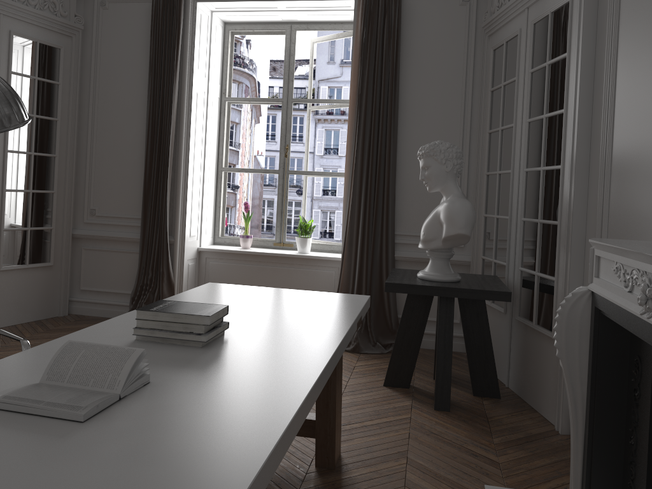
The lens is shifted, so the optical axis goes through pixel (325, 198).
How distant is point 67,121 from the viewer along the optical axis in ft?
17.3

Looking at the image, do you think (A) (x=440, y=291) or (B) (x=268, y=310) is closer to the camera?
(B) (x=268, y=310)

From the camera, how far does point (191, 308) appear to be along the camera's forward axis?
1.93 meters

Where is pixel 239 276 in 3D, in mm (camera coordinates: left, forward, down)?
(846, 5517, 757)

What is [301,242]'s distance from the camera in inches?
215

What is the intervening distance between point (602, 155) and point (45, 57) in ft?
15.1

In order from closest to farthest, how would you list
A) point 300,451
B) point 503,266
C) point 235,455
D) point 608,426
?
point 235,455 < point 608,426 < point 300,451 < point 503,266

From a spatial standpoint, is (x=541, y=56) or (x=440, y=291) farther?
(x=541, y=56)

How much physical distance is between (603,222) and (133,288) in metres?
4.06

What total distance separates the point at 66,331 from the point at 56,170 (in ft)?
4.84

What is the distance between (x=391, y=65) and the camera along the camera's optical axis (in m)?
4.79

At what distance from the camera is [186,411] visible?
1.30 meters

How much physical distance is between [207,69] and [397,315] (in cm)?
298

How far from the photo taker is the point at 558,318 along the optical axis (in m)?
2.32

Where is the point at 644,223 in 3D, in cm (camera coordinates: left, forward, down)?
(-150, 264, 11)

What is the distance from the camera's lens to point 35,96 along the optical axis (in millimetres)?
4961

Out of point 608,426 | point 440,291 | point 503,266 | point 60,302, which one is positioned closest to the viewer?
point 608,426

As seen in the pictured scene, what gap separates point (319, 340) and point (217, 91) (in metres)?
4.27

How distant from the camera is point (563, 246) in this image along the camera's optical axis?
3.26 m

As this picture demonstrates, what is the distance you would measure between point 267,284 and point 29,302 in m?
2.12

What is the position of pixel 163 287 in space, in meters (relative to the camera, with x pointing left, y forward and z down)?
(1.47, 5.11, 0.80)

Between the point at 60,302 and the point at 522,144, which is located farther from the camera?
the point at 60,302

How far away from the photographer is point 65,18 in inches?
205
